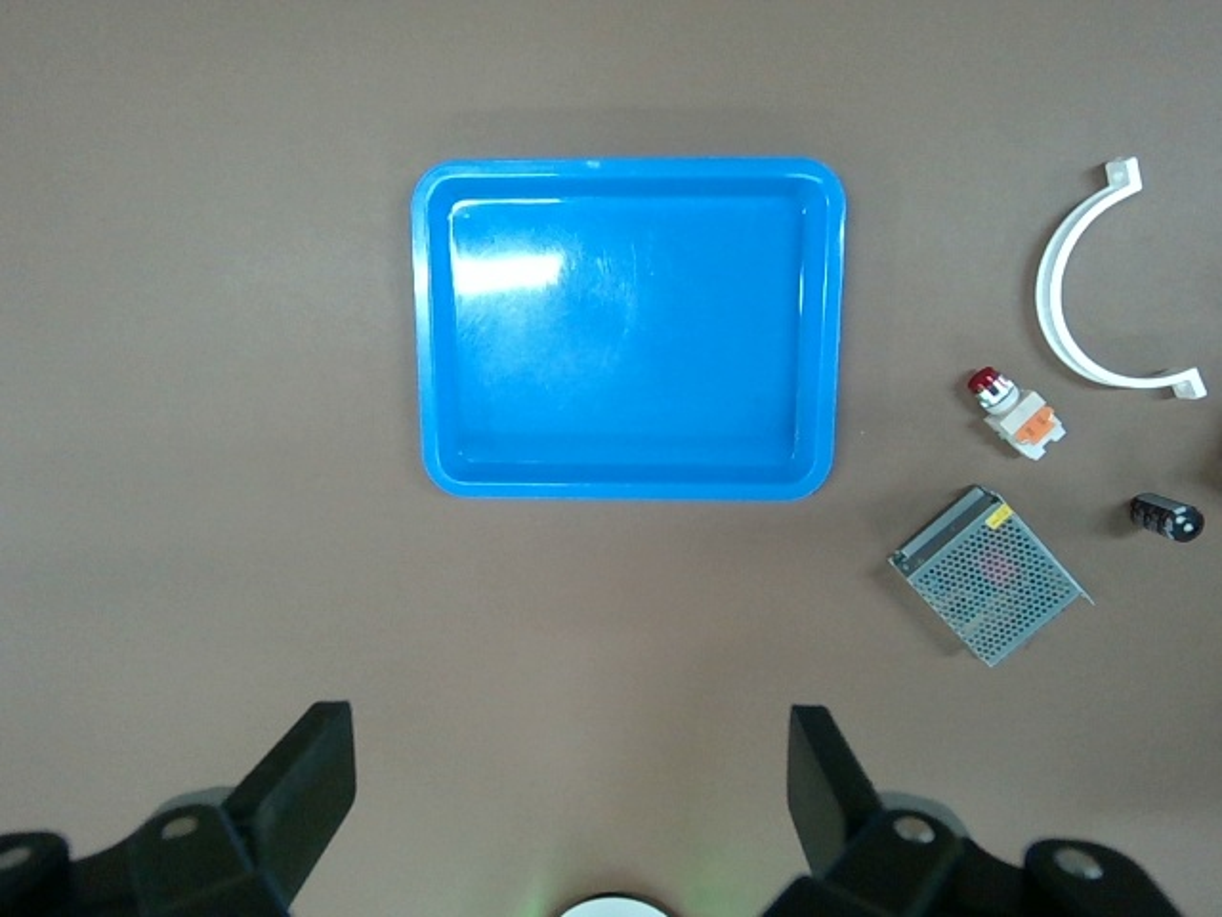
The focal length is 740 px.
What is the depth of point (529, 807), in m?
0.696
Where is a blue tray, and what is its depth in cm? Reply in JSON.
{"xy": [631, 316], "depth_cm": 61.0}
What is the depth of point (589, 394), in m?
0.622
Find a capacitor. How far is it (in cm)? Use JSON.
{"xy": [1169, 516], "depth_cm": 58.3}
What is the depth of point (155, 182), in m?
0.601
